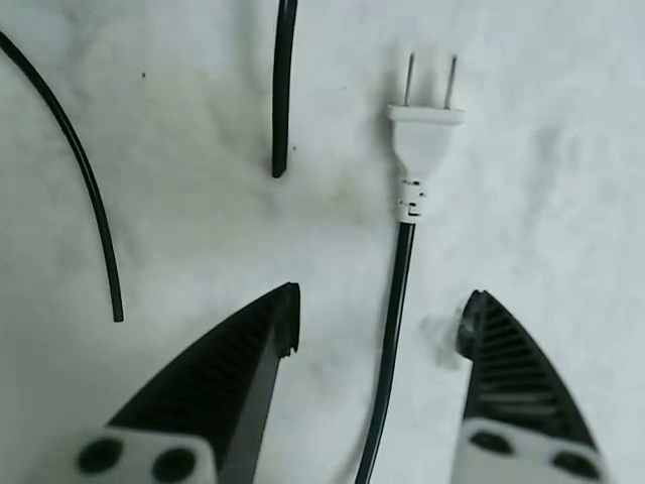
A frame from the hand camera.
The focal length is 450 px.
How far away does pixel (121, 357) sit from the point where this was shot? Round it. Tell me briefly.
Measured from the camera, pixel (121, 357) is 17 centimetres away.
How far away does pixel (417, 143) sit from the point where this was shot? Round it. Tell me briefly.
Measured from the camera, pixel (417, 143) is 15 centimetres away.
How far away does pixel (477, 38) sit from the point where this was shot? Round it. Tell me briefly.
Measured from the camera, pixel (477, 38) is 15 centimetres away.
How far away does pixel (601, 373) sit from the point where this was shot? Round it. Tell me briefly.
Measured from the camera, pixel (601, 373) is 17 centimetres away.
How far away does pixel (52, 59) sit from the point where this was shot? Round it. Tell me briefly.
Measured from the camera, pixel (52, 59) is 15 centimetres away.
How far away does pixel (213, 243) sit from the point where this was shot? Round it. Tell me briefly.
Measured from the camera, pixel (213, 243) is 16 centimetres away.
